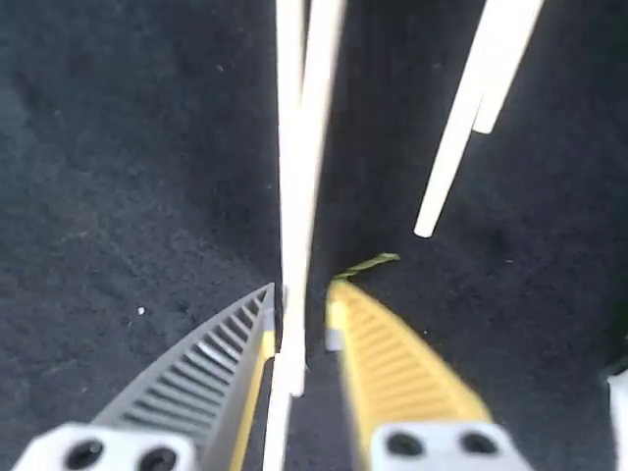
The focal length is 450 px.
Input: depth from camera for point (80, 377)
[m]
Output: I'd estimate 0.165 m.
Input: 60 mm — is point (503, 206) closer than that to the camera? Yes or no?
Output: No.
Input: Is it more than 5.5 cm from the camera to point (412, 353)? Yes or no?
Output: Yes.
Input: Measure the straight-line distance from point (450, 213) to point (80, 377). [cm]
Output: 14.2 cm or so.
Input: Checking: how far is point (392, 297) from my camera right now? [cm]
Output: The camera is 13.8 cm from point (392, 297).
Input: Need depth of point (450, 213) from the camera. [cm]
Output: Estimated at 12.5 cm.
